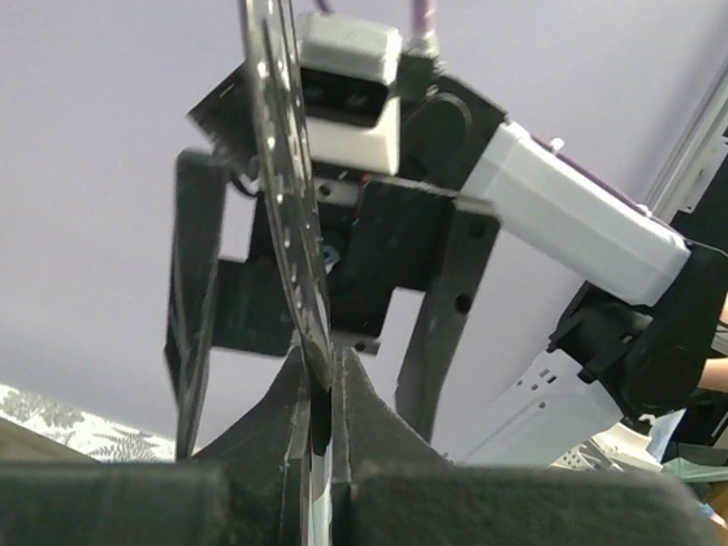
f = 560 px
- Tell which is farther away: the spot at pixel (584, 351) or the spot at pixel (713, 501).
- the spot at pixel (713, 501)
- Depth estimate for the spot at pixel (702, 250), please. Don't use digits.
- forty centimetres
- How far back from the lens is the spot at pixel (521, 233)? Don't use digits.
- thirty-seven centimetres
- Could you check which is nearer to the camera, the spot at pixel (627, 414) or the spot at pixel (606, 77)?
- the spot at pixel (627, 414)
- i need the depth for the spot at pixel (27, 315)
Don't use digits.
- sixty-eight centimetres
